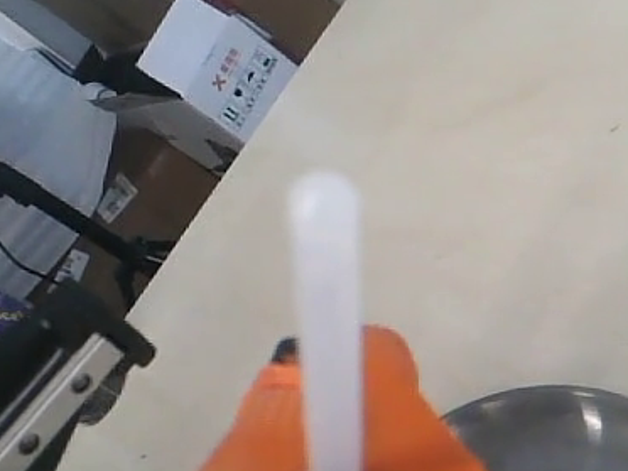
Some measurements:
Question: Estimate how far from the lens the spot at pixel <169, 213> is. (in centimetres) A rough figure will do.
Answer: Somewhere near 222 centimetres.

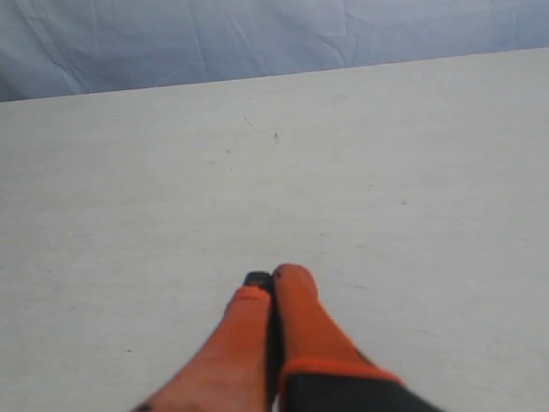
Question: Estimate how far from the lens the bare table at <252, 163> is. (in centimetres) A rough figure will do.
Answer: Somewhere near 41 centimetres.

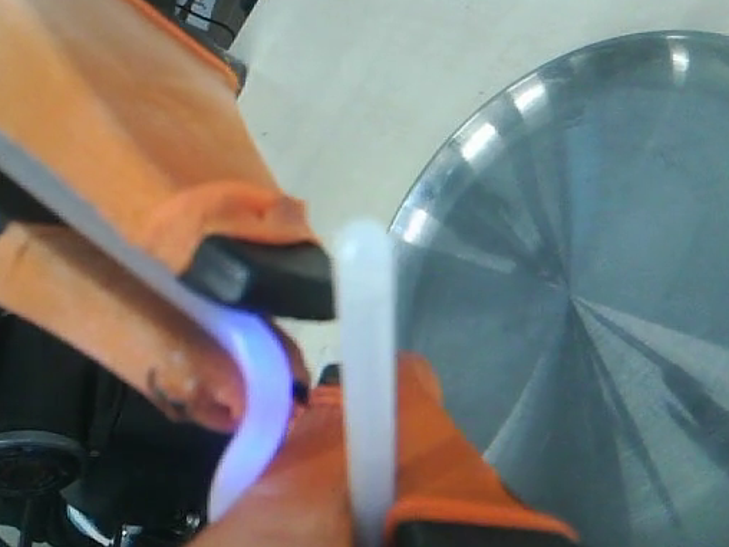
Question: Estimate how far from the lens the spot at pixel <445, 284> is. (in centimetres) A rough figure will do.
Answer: Somewhere near 40 centimetres.

